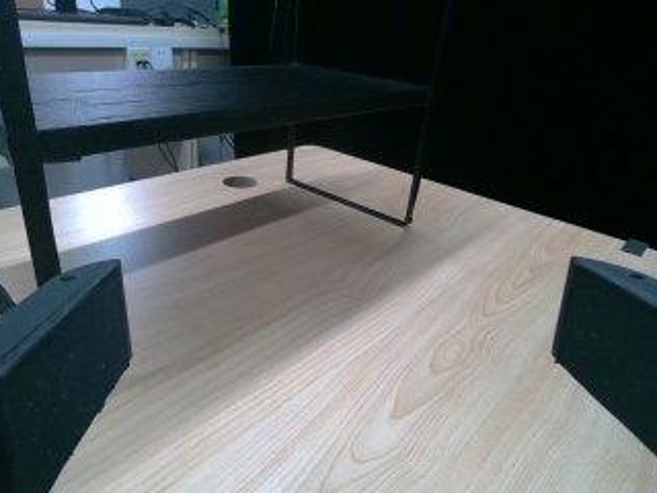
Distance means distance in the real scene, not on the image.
The vector from point (263,372) to point (540,311) has a length of 28.8 cm.
For point (25,173) versus point (401,270), closer to the camera is point (25,173).
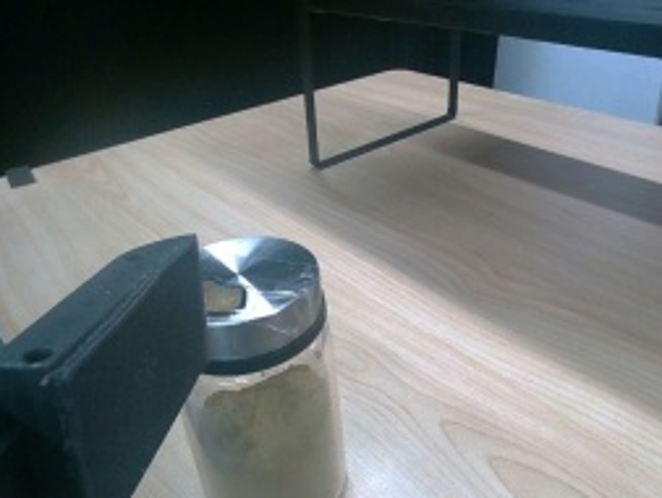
The vector from point (276,407) to point (487,357) has a length of 18.9 cm.
For point (276,407) versus point (336,449), closer to the camera is point (276,407).
